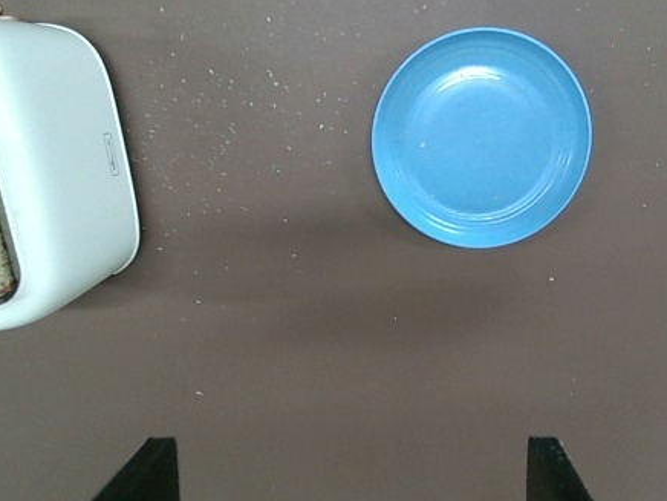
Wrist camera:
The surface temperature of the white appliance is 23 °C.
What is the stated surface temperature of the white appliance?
23 °C

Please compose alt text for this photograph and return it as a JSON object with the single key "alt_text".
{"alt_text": "Overhead view of an empty blue plate and a partly visible white appliance on a brown surface sprinkled with crumbs, with two dark gripper fingertips at the bottom edge."}

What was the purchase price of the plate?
The price of the plate cannot be determined from the photograph.

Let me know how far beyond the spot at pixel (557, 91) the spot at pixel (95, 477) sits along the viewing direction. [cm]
roughly 17.0 cm

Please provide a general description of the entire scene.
The photograph looks down on a brown surface scattered with small pale crumbs. A round blue plate lies at the upper right, and a white appliance resembling a toaster is partly visible at the left edge. Two dark gripper fingers extend into view at the bottom.

